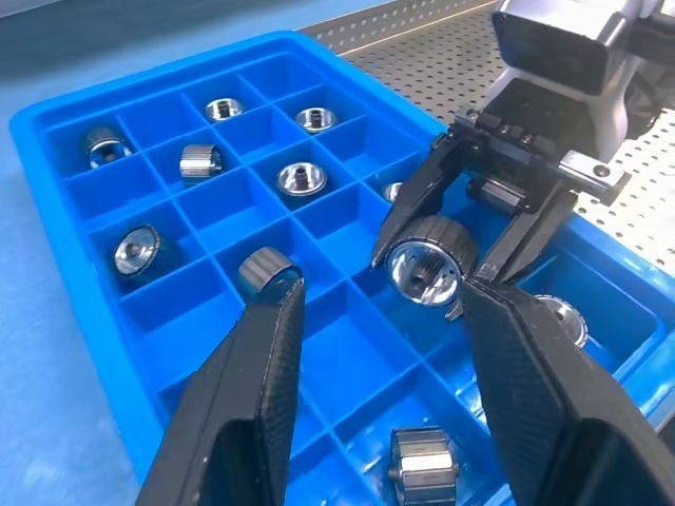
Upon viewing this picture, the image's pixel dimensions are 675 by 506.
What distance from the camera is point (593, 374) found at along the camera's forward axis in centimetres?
6.5

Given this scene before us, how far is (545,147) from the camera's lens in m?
0.17

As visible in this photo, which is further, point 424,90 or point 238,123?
point 424,90

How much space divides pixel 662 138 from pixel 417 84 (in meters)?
0.24

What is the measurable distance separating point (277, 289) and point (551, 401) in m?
0.06

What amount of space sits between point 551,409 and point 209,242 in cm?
23.9

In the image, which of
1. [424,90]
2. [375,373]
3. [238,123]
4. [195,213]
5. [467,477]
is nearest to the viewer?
[467,477]

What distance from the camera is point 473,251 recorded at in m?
0.18

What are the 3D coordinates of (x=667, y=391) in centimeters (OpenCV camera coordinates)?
(13.1, 5.4, 16.1)

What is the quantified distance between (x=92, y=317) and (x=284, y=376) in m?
0.15

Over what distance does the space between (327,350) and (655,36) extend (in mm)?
190

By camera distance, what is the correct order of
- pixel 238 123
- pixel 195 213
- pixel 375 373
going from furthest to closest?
pixel 238 123
pixel 195 213
pixel 375 373

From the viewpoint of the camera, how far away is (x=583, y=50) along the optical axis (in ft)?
0.43

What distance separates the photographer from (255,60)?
0.34m

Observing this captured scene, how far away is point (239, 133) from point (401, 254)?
0.631ft

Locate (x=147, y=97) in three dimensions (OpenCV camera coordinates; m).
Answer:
(-0.144, -0.121, 0.307)

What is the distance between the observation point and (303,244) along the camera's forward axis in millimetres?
244

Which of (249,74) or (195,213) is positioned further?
(249,74)

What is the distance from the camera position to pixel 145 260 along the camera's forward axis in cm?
23.9

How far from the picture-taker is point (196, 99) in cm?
33.0

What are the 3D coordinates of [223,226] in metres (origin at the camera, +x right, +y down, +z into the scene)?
(-0.077, -0.021, 0.279)

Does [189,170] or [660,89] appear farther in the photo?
[189,170]

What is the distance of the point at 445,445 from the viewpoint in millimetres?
170
